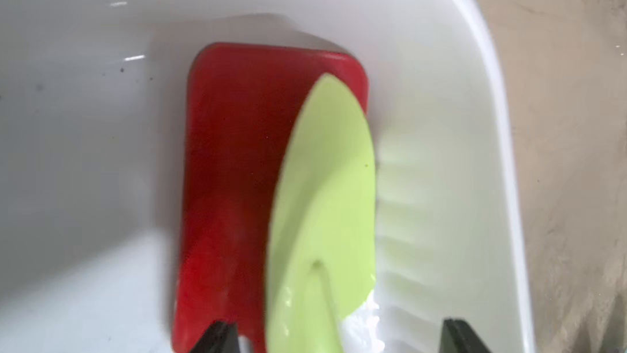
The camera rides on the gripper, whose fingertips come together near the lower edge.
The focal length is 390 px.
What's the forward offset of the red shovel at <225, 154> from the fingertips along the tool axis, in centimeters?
approximately 3.3 centimeters
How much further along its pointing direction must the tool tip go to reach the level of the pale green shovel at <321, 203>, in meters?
approximately 0.026 meters
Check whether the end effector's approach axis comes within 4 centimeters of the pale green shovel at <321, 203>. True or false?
true
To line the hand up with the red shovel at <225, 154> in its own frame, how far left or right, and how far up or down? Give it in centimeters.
left 3.3 centimeters / up 2.9 centimeters
